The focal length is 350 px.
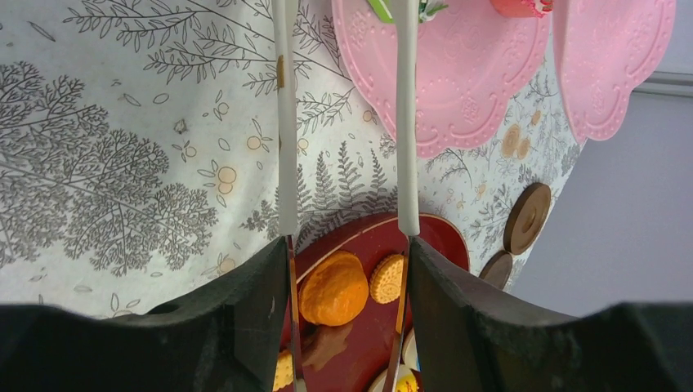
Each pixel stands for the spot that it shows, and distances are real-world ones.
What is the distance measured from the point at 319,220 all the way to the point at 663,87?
64.0 cm

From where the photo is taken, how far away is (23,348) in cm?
3.2

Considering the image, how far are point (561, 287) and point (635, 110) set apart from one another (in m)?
0.326

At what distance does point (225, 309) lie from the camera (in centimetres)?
7.4

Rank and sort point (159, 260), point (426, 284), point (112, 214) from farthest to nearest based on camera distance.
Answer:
1. point (159, 260)
2. point (112, 214)
3. point (426, 284)

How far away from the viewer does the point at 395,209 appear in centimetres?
31.2

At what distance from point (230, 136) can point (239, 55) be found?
0.043 m

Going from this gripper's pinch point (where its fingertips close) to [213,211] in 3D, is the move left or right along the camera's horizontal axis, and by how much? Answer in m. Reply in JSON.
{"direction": "left", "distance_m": 0.078}

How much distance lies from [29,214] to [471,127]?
30.4cm

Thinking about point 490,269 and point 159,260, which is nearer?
point 159,260

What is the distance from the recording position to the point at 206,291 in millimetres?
89

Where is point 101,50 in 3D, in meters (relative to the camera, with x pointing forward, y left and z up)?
(0.146, 0.104, 0.063)

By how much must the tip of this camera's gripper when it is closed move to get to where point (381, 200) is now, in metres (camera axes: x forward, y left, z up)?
(0.146, -0.027, 0.018)

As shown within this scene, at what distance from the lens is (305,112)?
0.721 feet

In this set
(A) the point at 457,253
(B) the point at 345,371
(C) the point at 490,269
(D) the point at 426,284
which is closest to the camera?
(D) the point at 426,284

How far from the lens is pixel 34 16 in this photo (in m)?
0.131

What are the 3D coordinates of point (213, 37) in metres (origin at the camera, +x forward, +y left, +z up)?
(0.172, 0.067, 0.080)

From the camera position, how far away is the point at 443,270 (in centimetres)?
10.1

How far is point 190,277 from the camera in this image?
209mm

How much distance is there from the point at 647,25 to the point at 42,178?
358 mm

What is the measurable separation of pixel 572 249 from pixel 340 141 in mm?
550

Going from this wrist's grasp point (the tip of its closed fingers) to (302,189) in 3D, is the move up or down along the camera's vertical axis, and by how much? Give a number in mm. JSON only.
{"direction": "up", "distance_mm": 25}

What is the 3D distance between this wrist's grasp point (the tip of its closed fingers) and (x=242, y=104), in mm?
101

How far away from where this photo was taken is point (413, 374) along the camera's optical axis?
0.394 metres

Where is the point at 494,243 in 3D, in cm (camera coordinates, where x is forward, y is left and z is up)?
(47.9, -19.7, -5.9)

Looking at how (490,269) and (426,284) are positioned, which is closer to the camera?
(426,284)

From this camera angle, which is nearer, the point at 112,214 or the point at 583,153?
the point at 112,214
